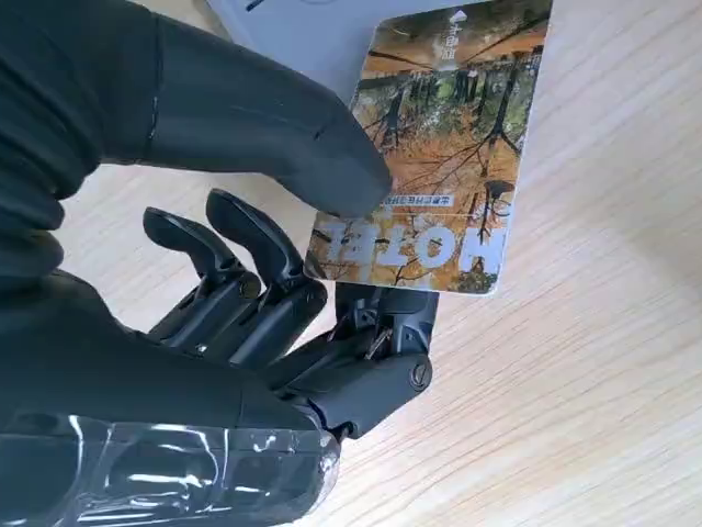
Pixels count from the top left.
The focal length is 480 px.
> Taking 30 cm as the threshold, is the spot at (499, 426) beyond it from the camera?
No.
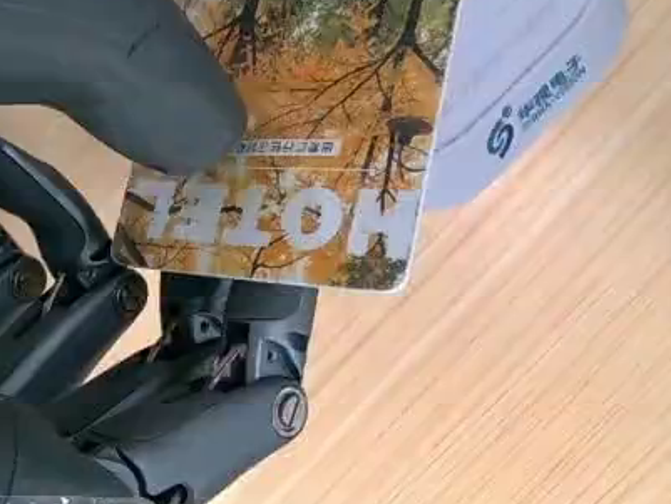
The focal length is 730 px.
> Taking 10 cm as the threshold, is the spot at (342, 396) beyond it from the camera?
Yes.
